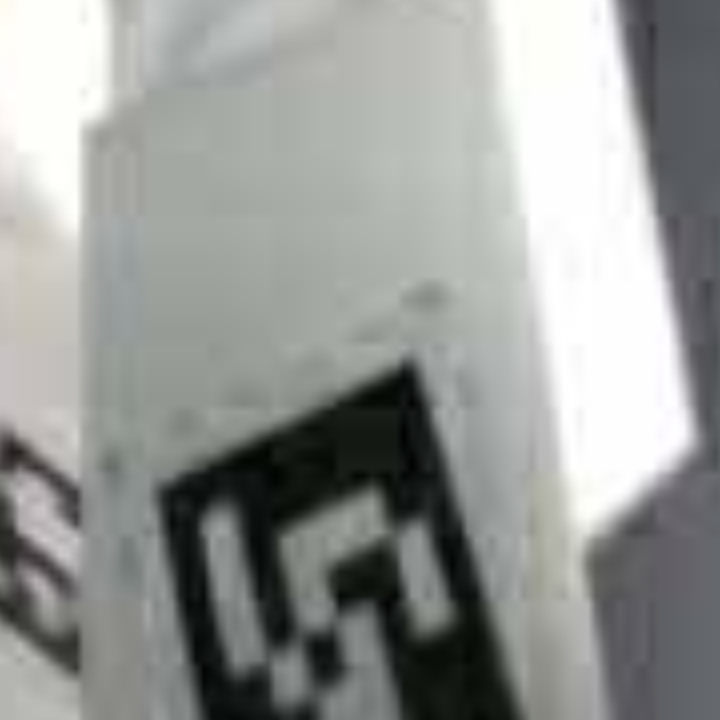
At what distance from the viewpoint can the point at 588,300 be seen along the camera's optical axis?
203mm

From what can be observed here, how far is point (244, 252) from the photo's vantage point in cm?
9.2

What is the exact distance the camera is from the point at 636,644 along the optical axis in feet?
0.83

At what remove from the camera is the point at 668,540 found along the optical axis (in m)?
0.25

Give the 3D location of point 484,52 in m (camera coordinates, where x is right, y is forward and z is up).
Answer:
(0.010, 0.099, 0.013)

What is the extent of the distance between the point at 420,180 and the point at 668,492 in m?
0.17

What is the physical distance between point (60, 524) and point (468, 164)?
0.299 ft

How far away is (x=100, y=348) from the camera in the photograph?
0.09m

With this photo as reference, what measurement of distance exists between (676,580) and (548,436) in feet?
0.57

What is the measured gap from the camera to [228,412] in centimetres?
8.7

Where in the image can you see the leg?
(340, 620)

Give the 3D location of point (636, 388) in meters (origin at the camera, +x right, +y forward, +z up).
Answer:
(0.045, 0.208, -0.003)

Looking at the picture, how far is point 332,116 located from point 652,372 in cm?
12.3

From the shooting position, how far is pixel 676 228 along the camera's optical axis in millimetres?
237

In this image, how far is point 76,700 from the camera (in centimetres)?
15.7
